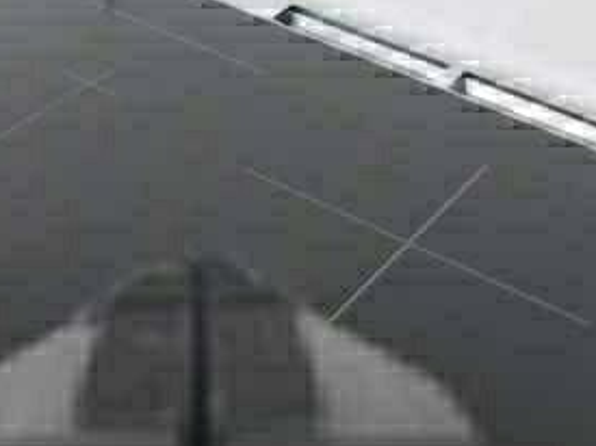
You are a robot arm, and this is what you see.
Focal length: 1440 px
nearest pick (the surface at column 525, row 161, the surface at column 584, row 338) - The surface at column 584, row 338.
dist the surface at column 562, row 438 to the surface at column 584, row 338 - 10 cm.
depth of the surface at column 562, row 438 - 78 cm.
